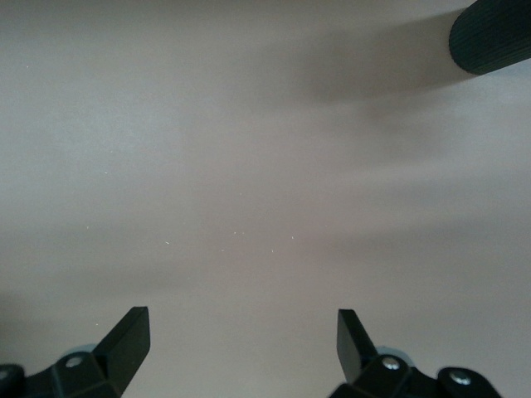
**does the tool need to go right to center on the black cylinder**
yep

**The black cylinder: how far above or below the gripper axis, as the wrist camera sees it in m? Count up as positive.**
0.227

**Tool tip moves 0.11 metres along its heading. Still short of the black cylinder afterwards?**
yep

